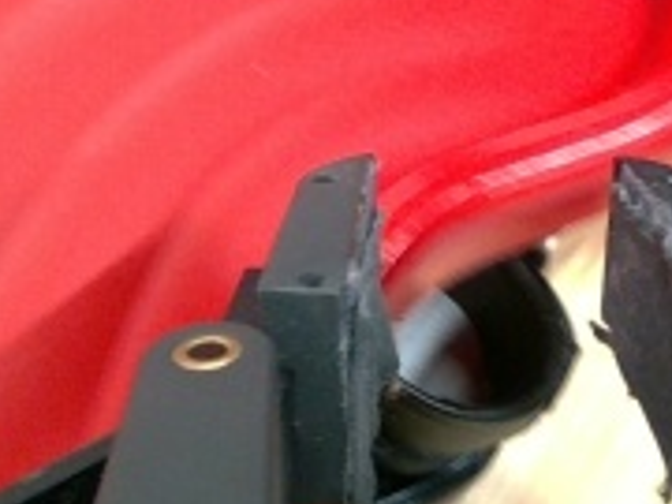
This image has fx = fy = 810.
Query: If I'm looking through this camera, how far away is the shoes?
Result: I'd need a view that shows the shoes, and this one doesn't.
